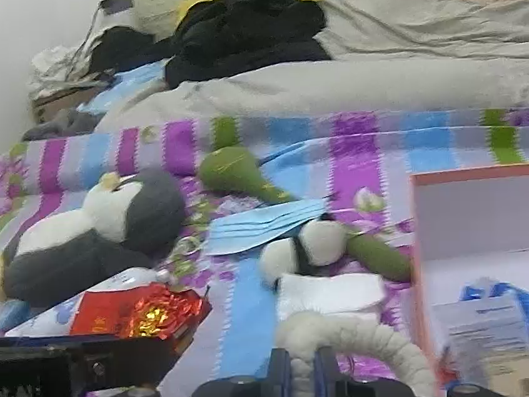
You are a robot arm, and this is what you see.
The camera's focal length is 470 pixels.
[request] Can you estimate how wide the small panda plush located at (319, 246) actually is (inches)? A rough figure will do. Use a full sentence.
[reply] The true width of the small panda plush located at (319, 246) is 2 inches.
[request] How far apart, point to point, are the grey penguin plush located at (127, 224) and the blue face mask located at (242, 232) (inches)? A rough figure will do. Use a full sentence.
[reply] Measured point to point, the grey penguin plush located at (127, 224) and the blue face mask located at (242, 232) are 6 inches apart.
[request] distance from camera to the small panda plush located at (319, 246) (inches)? A rough figure will do. Use a full sentence.
[reply] The distance from the camera to the small panda plush located at (319, 246) is 21 inches.
